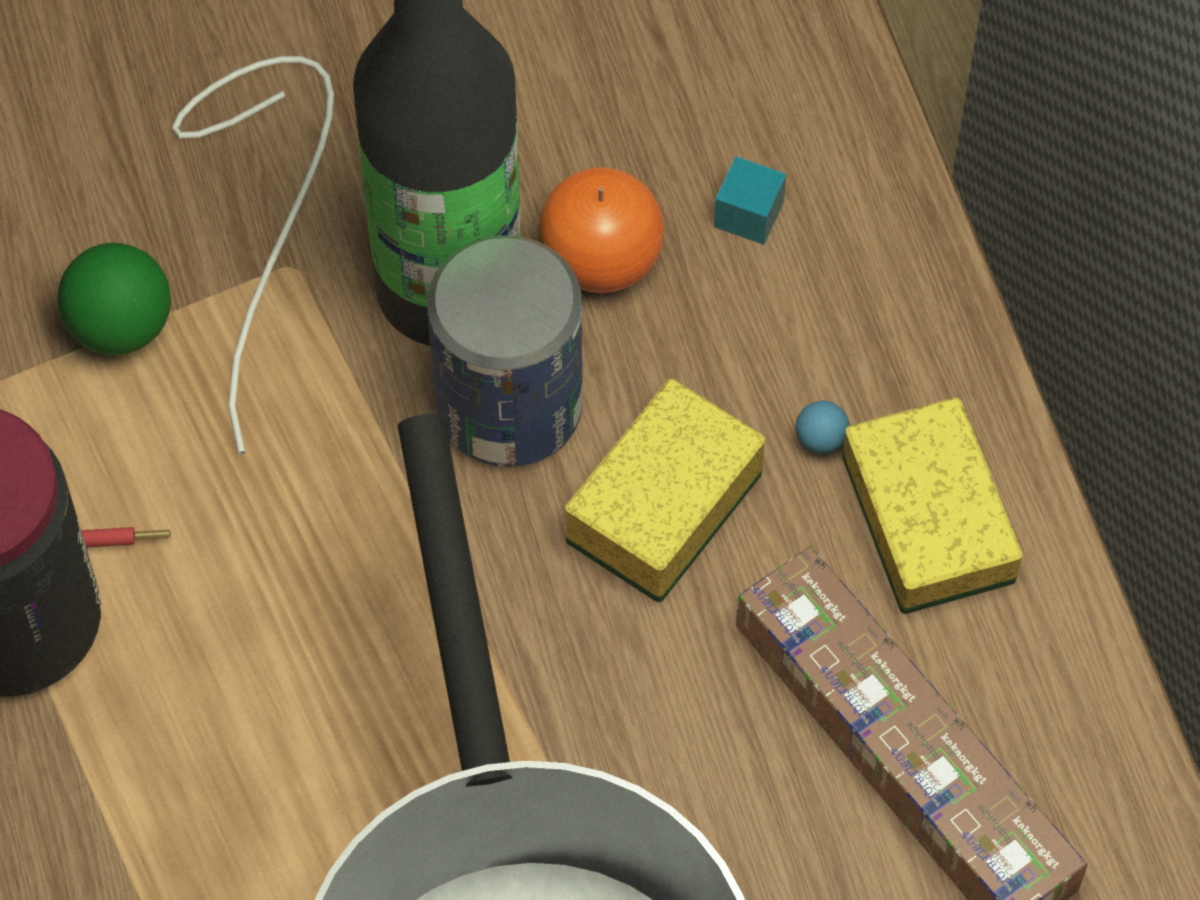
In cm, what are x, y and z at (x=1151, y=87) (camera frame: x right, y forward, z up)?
(31.9, 201.8, 21.0)

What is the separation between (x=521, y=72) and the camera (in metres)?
1.856

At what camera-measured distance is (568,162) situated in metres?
1.830

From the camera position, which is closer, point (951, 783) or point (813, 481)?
point (951, 783)

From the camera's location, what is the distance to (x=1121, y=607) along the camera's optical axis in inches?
67.36

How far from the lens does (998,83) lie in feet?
7.635

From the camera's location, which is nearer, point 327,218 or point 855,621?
point 855,621

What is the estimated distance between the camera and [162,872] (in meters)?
1.647

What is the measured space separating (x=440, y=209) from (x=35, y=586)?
0.858ft

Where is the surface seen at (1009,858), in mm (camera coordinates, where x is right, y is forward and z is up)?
(189, 1612, -189)

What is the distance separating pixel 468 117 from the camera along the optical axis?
1607 millimetres

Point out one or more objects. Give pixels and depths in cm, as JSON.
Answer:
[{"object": "cube", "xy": [749, 200], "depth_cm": 178.6}, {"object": "box", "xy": [905, 737], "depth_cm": 164.0}]

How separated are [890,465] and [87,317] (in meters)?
0.405

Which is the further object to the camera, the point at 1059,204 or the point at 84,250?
the point at 1059,204

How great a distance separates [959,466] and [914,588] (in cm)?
7.0

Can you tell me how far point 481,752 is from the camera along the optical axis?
61.02 inches

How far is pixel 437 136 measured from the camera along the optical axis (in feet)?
5.276

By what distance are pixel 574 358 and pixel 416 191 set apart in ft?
0.376
